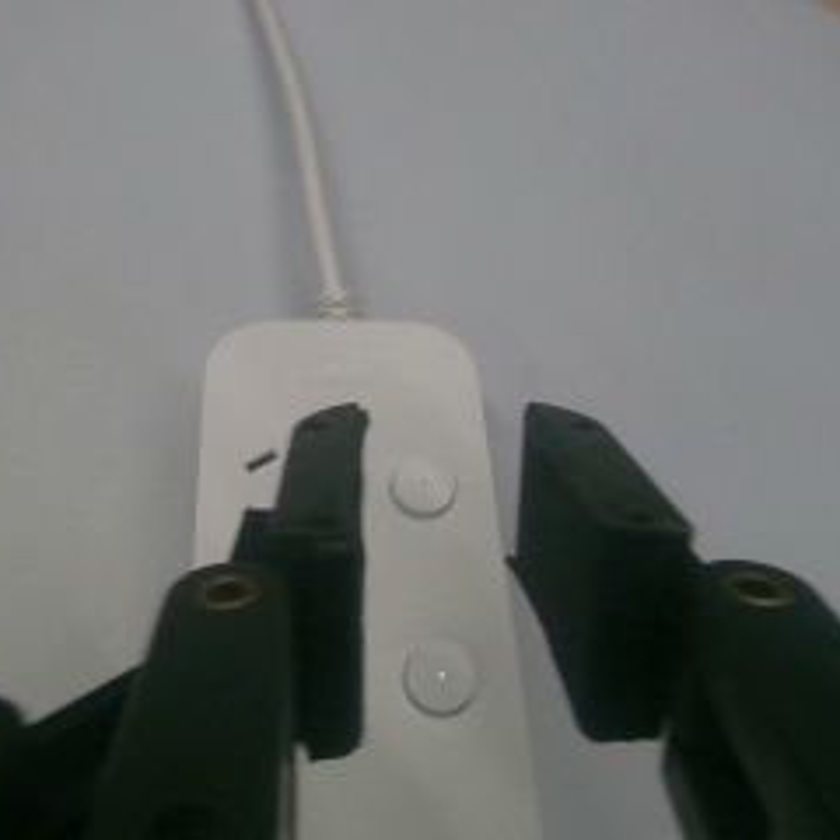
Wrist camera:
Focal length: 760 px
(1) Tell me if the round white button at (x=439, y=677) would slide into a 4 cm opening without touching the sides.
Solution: yes
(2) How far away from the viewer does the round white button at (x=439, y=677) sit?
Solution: 15.2 cm.
